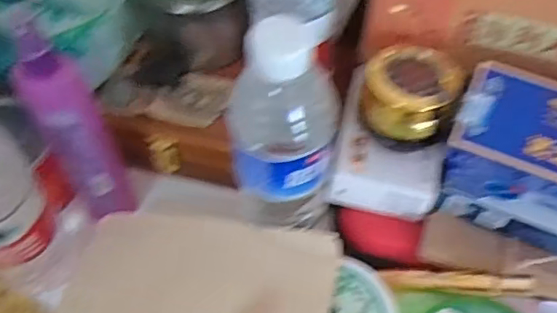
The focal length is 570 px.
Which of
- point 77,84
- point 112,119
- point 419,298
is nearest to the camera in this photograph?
point 77,84

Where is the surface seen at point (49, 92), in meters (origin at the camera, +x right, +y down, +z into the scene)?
(-0.142, -0.039, 0.354)

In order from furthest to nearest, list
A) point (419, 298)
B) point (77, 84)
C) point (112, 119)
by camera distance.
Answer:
point (112, 119) > point (419, 298) > point (77, 84)

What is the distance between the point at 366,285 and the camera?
38.5 centimetres

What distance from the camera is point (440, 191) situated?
1.290ft

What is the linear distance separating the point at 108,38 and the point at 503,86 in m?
0.296

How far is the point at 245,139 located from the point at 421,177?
13.8 centimetres

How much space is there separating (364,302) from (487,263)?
0.089 meters

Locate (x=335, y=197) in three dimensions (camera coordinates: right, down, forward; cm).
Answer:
(4.2, 3.1, 41.6)

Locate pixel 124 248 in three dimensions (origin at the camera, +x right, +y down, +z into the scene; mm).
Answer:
(-112, 68, 409)

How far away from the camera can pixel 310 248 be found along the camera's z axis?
0.382 m

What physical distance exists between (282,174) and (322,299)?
92 millimetres

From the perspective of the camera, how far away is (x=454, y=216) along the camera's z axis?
1.322 feet

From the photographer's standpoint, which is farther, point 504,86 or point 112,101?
point 112,101

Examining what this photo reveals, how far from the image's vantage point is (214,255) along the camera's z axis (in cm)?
39.5

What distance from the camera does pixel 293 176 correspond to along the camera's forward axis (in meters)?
0.339

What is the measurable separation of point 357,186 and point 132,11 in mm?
245

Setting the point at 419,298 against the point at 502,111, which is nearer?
the point at 502,111

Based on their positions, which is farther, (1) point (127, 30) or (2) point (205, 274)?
(1) point (127, 30)

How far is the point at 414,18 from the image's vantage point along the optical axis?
1.321 ft

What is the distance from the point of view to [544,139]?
358 millimetres

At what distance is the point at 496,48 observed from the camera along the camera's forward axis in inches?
15.50

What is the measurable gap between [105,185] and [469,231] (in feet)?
0.882
